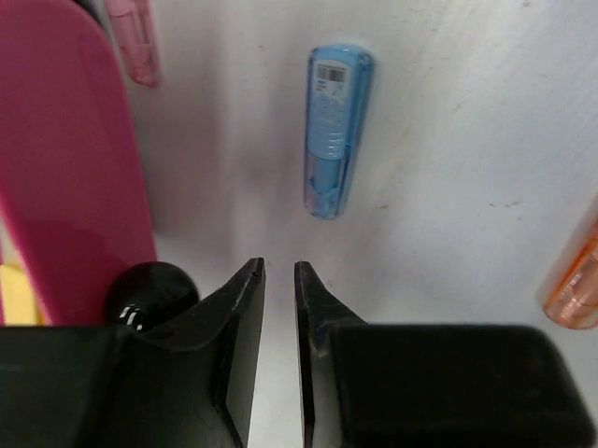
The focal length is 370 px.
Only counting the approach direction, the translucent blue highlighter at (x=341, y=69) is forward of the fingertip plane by 6.5 cm.
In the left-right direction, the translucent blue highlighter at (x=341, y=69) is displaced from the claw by 2.5 cm right.
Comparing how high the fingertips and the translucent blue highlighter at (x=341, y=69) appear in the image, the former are lower.
